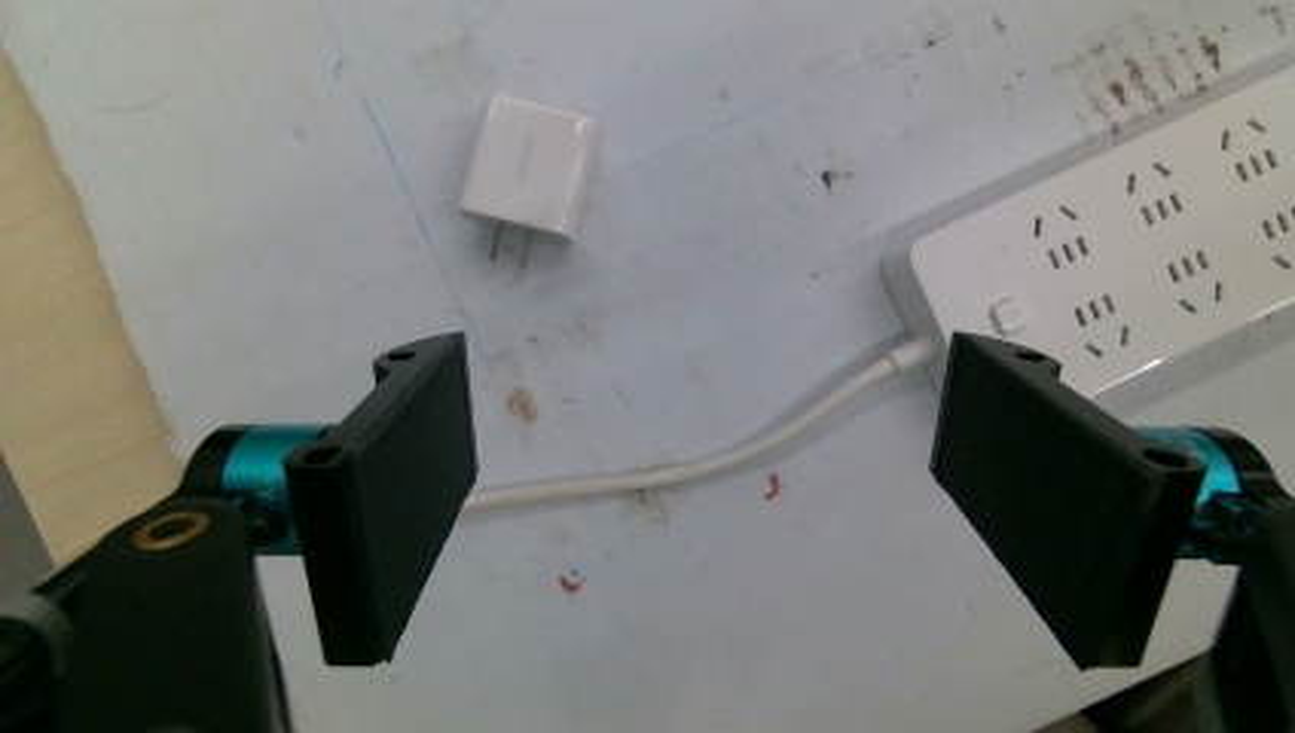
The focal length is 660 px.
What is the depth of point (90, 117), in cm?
28.4
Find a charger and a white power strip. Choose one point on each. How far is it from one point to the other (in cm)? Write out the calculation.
Charger: at (532, 154), depth ≈ 26.1 cm
White power strip: at (1125, 261), depth ≈ 26.0 cm
Gap across the image ≈ 23.8 cm
Depth gap = 26.1 - 26.0 = 0.1 cm
Distance = √(gap across the image² + depth gap²) = √(23.8² + 0.1²) = 23.8 cm
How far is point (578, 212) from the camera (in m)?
0.27
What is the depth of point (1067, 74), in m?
0.29
